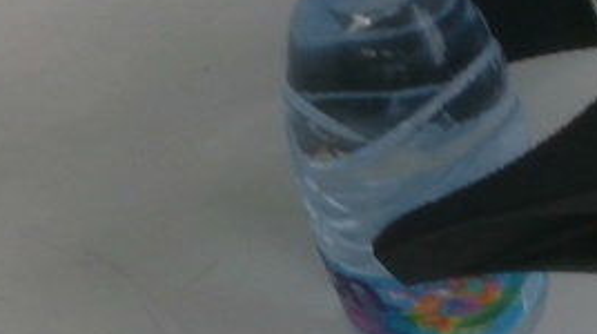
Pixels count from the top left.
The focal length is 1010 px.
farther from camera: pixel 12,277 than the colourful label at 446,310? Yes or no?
Yes.
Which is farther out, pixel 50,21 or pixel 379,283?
Pixel 50,21.
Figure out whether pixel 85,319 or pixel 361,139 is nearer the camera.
Pixel 361,139.
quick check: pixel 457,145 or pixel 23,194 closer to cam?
Pixel 457,145.
